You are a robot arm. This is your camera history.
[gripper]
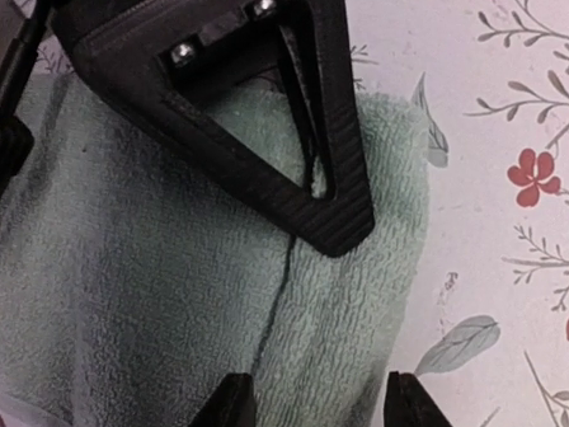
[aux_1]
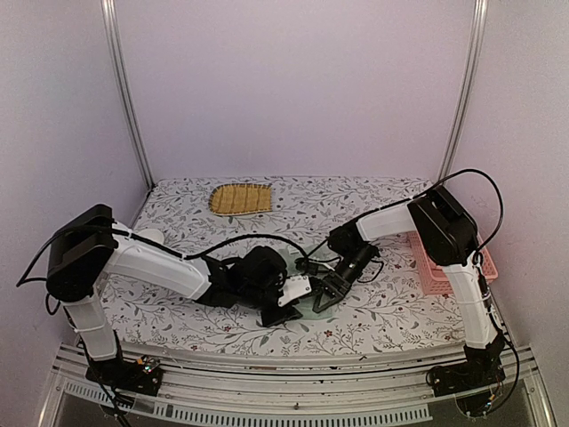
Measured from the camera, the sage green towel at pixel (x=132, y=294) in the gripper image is 12.4 centimeters away.
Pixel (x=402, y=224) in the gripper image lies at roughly 11.5 centimeters from the camera.
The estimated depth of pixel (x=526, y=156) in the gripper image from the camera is 12.0 centimeters.
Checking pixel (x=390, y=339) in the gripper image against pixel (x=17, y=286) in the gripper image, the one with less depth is pixel (x=390, y=339) in the gripper image.
